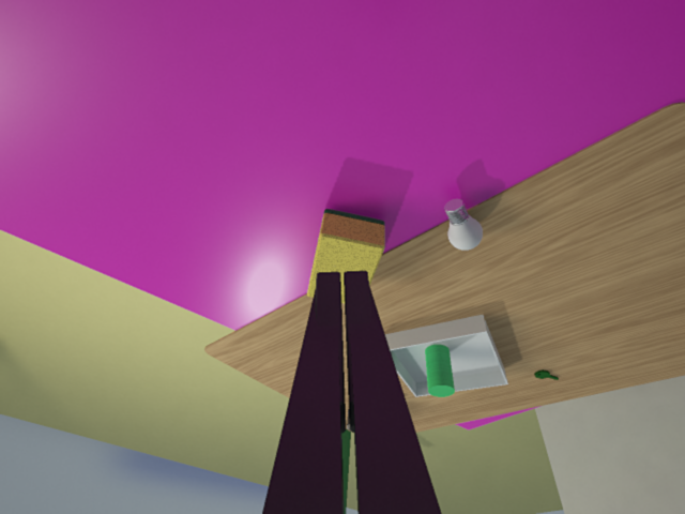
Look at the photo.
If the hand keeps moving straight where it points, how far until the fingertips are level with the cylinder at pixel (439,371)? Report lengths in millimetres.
176 mm
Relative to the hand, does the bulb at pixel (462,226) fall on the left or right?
right
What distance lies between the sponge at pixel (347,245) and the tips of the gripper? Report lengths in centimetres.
22.7 cm
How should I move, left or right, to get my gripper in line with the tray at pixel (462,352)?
right
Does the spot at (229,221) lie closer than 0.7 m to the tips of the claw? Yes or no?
yes
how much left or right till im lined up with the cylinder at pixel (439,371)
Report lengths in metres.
right 0.127 m
